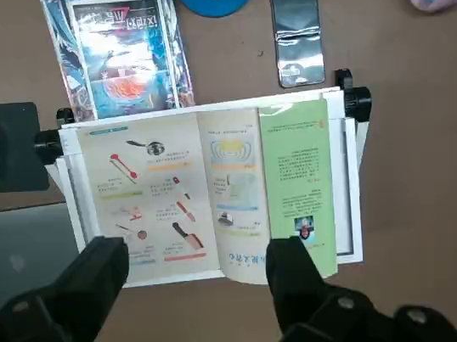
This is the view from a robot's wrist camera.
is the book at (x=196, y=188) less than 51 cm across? Yes.
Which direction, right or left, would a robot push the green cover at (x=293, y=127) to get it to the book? Left.
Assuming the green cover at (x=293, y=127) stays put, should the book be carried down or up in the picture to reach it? Up.
